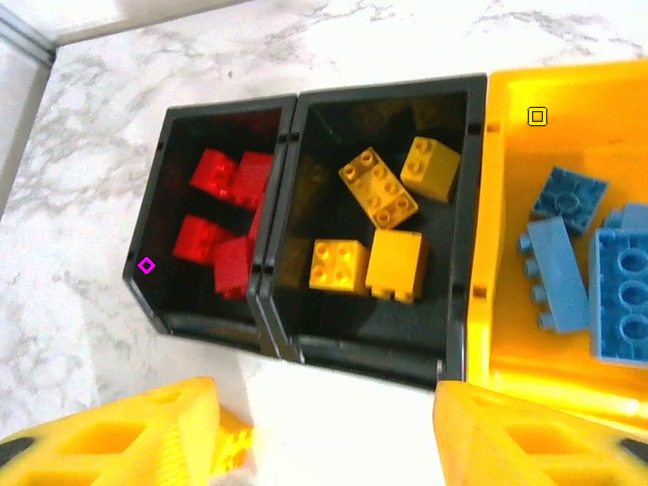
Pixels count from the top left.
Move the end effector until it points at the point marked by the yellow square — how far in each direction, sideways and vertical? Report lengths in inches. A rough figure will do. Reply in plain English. Lining up the fingers on the point marked by the yellow square means moving them 5 inches to the right and 2 inches up.
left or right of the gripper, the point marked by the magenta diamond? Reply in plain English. Aligning the TCP with the point marked by the magenta diamond requires a shift to the left.
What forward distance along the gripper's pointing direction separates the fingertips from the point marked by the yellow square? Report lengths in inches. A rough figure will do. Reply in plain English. For the fingertips to be even with the point marked by the yellow square, the arm must advance 7 inches.
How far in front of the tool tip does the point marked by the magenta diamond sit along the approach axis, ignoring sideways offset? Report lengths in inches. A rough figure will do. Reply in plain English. Along where the gripper points, the separation between its tips and the point marked by the magenta diamond is 8 inches.
